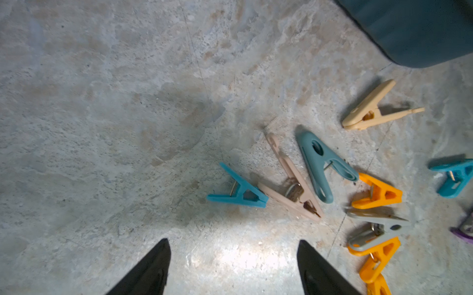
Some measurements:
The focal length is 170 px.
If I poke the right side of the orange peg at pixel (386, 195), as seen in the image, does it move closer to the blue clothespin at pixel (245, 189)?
yes
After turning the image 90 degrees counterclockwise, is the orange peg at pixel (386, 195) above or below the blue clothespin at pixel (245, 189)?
above
